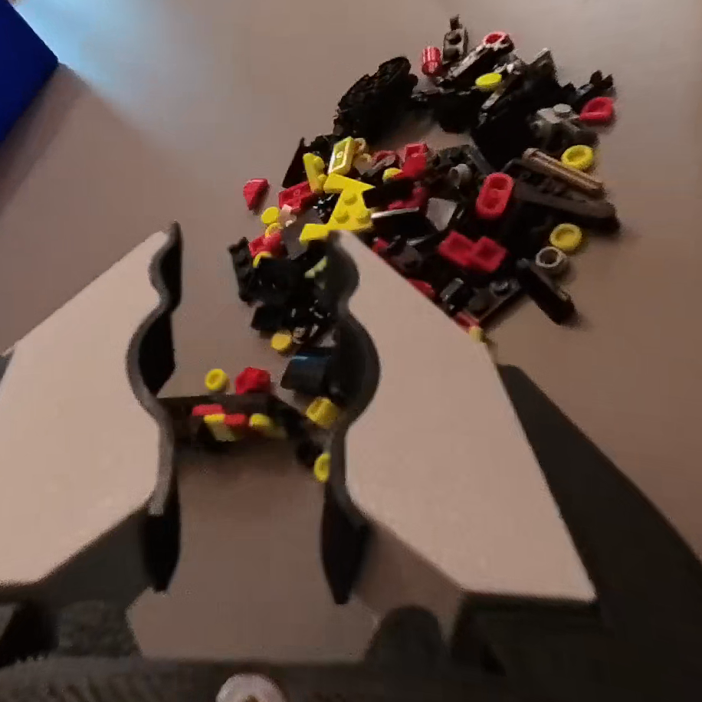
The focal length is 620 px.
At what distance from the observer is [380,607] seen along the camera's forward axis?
80 millimetres

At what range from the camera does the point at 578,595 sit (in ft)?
0.229

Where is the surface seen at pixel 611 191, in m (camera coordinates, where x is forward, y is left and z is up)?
(0.183, -0.071, 0.046)

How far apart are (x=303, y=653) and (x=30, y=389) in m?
0.117

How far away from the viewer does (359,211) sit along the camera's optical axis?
0.205 meters

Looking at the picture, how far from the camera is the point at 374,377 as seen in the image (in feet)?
0.304

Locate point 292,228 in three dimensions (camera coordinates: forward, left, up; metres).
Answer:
(0.220, 0.023, 0.045)

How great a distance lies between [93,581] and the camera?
66mm

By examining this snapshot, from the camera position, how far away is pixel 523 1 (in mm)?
228

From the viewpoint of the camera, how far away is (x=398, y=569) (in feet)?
0.239

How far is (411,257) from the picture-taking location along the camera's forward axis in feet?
0.607

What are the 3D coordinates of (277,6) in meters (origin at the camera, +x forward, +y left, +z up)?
(0.305, 0.040, 0.182)

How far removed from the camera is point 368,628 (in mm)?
165
